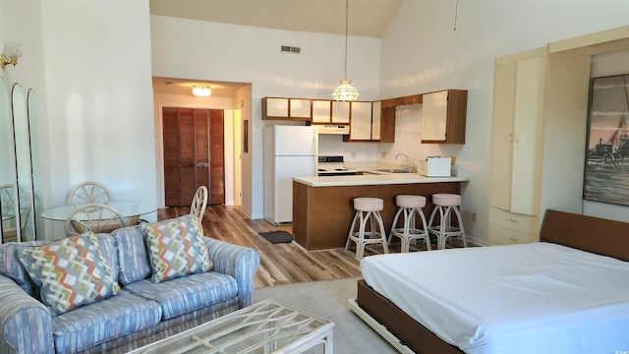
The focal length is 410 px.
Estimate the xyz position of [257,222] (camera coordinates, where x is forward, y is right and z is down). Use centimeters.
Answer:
(674, -95, 75)

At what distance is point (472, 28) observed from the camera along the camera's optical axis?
17.5 feet

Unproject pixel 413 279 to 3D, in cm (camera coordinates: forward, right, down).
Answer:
(269, 65, 68)

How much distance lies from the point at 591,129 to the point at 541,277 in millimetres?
1832

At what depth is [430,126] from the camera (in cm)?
572

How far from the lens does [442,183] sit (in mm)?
5488

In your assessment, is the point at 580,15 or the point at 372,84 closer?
the point at 580,15

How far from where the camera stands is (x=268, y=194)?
686 cm

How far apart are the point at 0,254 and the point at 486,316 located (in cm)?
270

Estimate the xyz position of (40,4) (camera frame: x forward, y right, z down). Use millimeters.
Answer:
(4105, -2746, -1731)

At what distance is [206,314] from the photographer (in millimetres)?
2713

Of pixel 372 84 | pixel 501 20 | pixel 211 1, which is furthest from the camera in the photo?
pixel 372 84

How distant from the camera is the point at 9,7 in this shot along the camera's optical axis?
11.5 feet

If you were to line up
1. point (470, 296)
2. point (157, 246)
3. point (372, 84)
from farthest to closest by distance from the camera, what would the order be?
point (372, 84) → point (157, 246) → point (470, 296)

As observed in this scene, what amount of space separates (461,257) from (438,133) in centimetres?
270

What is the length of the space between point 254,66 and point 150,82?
7.75ft

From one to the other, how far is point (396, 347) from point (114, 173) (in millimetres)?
3556

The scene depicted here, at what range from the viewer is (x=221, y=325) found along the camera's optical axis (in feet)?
7.15

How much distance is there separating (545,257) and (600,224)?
564mm

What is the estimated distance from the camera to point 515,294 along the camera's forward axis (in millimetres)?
2438

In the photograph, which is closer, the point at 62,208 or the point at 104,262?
the point at 104,262

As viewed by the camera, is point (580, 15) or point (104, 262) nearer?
point (104, 262)

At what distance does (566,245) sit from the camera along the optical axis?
11.7 feet
